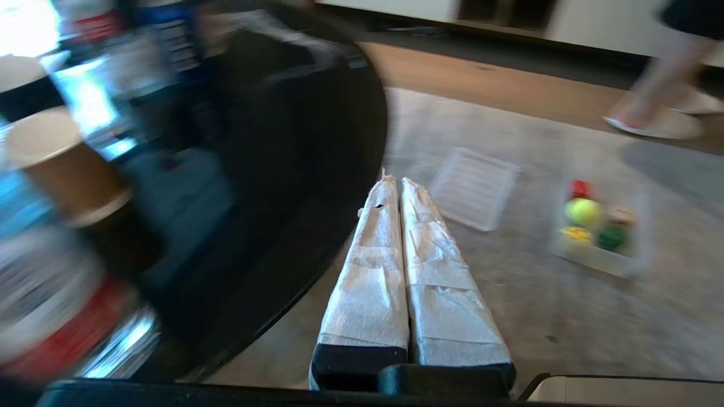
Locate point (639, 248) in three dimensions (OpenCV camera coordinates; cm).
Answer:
(64.2, 8.9, 84.0)

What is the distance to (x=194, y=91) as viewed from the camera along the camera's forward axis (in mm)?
562

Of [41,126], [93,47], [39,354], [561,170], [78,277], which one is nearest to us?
[39,354]

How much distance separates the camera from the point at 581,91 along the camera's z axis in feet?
4.462

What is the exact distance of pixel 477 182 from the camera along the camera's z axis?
3.382 ft

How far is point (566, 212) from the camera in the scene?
0.944 meters

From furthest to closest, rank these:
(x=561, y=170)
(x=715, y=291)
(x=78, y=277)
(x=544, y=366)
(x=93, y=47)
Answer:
(x=561, y=170) > (x=715, y=291) > (x=544, y=366) > (x=93, y=47) > (x=78, y=277)

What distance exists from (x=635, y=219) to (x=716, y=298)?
223 millimetres

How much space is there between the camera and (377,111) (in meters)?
0.518

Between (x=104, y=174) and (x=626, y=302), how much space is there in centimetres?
97.6

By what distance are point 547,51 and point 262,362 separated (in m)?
1.632

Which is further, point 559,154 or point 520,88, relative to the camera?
point 520,88

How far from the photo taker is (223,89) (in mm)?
563

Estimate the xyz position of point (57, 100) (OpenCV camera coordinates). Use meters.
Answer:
(-0.350, -0.126, 0.415)

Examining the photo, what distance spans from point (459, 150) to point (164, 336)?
0.984 metres

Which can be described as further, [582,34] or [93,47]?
[582,34]

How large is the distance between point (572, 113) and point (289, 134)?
1155 millimetres

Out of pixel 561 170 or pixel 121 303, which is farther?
pixel 561 170

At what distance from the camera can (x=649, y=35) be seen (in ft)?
4.142

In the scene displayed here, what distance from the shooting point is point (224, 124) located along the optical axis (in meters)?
0.505

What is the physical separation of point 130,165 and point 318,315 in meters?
0.472

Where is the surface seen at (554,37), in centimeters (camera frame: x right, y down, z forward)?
(72.9, -65.9, 137.5)

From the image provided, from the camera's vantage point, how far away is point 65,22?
497 mm
